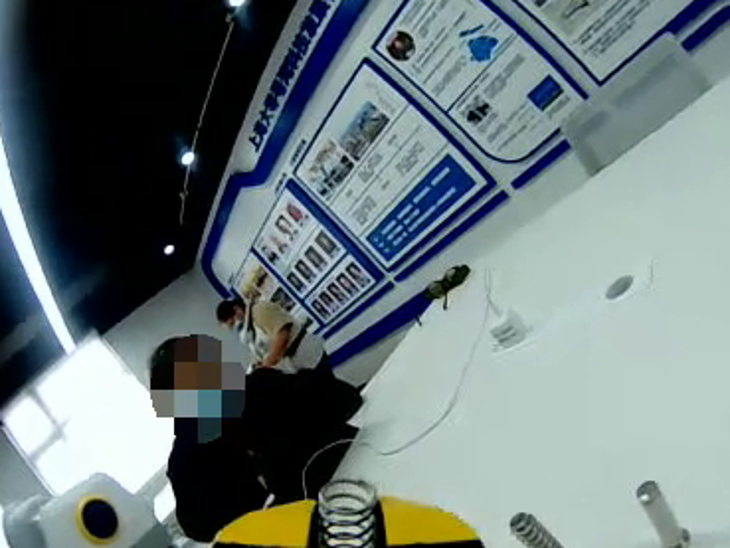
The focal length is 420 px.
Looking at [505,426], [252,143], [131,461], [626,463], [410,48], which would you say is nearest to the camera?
[626,463]

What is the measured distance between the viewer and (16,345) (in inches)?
121.84

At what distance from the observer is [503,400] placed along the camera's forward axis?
441mm

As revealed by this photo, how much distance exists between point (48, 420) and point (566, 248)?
4973mm

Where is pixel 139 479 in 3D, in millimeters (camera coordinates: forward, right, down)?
(3614, -2438, 2191)

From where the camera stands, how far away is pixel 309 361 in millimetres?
2744

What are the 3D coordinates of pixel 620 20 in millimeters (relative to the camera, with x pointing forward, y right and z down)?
(1390, 1180, -1195)

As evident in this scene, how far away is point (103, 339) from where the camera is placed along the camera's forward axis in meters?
4.137

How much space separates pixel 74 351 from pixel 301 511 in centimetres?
492.4

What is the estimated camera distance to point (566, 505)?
23.5cm

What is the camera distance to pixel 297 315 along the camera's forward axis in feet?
14.041

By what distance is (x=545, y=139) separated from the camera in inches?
78.07

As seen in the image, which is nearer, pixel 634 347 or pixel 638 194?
pixel 634 347

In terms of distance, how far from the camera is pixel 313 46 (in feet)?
7.880

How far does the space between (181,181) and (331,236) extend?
174.3cm

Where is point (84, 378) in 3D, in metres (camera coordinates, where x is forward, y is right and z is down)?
(3.819, -3.176, 1.134)

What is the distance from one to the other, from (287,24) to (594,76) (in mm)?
1912

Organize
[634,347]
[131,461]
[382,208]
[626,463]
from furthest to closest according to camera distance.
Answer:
[131,461] > [382,208] > [634,347] > [626,463]

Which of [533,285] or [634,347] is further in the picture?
[533,285]

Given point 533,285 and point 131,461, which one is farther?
point 131,461

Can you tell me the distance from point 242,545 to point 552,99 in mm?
2228

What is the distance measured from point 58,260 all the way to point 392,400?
381.2 centimetres

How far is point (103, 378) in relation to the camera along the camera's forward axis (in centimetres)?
393.7
